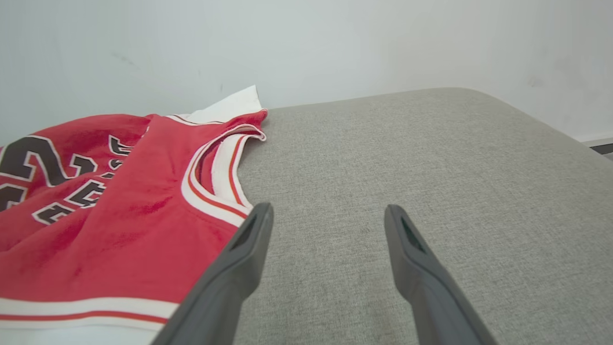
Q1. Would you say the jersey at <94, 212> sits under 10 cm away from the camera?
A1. no

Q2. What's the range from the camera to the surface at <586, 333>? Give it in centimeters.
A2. 12.2

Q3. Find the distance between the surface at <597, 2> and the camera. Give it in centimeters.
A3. 54.7

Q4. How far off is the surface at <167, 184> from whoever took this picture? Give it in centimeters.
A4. 24.9

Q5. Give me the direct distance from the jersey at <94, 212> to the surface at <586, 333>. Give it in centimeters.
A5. 31.2

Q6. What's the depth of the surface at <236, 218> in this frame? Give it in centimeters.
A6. 19.8

